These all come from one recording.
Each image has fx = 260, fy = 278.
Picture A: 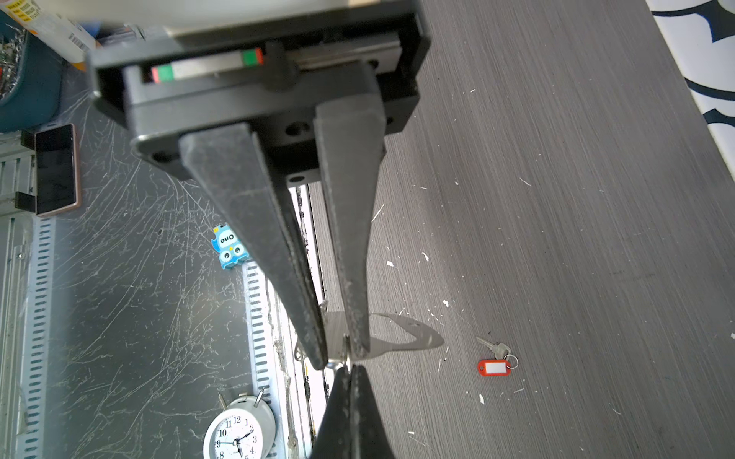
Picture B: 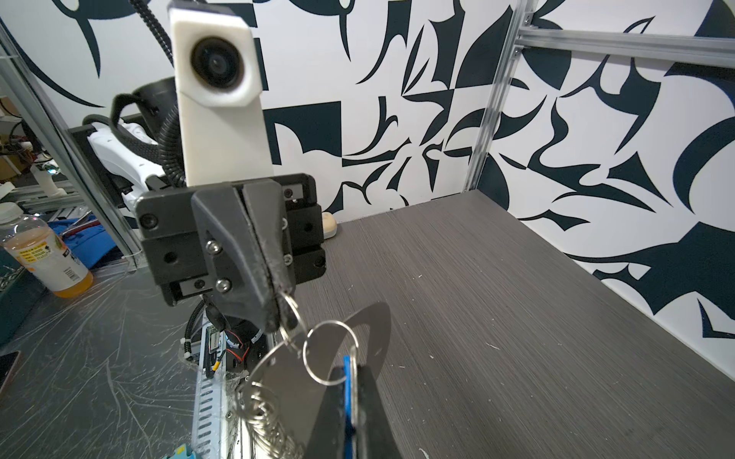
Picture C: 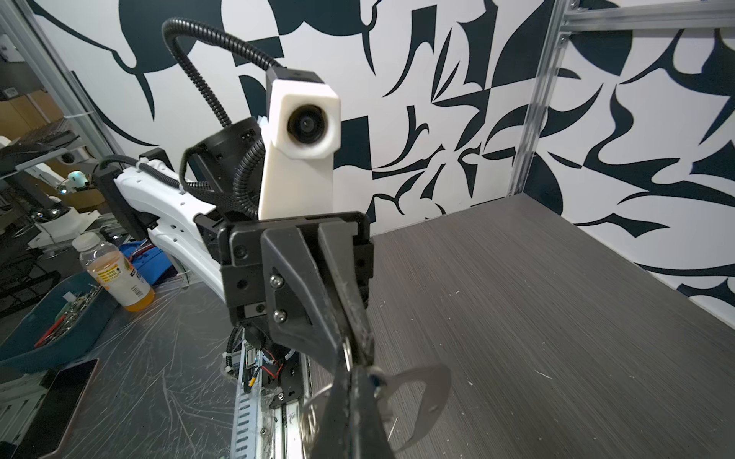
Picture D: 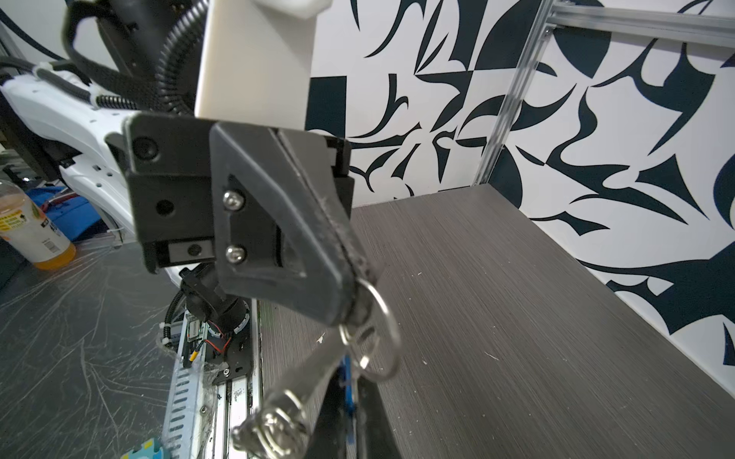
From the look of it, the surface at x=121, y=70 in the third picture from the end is 18 inches from the camera.
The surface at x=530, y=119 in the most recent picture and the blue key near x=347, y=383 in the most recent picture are 33 inches apart.
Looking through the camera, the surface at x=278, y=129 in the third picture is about 5 inches away.
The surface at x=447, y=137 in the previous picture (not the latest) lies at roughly 28 inches from the camera.
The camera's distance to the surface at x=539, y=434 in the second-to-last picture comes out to 14 inches.
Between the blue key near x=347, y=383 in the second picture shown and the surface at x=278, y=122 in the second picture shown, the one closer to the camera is the blue key near x=347, y=383 in the second picture shown.
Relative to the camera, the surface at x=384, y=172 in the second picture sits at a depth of 31 inches.
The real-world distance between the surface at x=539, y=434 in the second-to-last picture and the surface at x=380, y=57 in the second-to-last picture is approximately 27 inches.
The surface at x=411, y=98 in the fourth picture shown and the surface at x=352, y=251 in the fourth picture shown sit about 26 inches from each other.
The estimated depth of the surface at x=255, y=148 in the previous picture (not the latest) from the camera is 8 inches.
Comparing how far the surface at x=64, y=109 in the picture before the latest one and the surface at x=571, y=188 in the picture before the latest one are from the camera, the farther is the surface at x=571, y=188 in the picture before the latest one.
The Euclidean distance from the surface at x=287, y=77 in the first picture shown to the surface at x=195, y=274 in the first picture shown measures 18 inches.
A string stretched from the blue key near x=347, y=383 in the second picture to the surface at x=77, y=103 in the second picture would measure 27 inches.
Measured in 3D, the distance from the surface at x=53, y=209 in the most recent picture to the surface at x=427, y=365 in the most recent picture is 37 inches.
